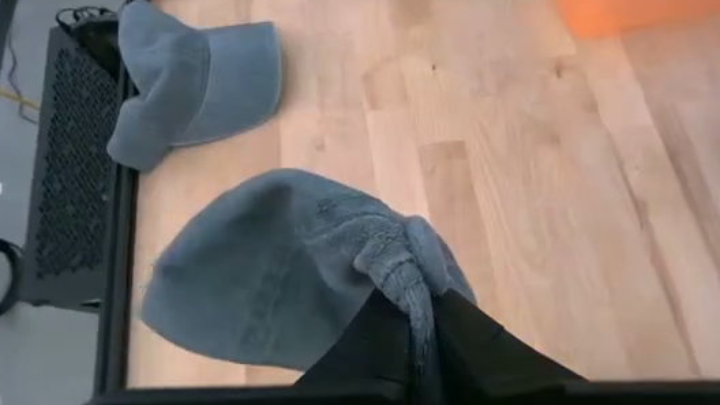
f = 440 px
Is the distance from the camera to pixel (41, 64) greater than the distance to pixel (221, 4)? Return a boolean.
true
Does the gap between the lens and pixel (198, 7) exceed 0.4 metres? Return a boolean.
true
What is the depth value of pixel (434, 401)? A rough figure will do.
around 0.08 metres
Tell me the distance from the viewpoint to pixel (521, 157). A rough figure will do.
around 0.44 metres
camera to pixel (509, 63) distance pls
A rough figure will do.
around 0.48 metres
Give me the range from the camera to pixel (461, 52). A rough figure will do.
around 0.49 metres
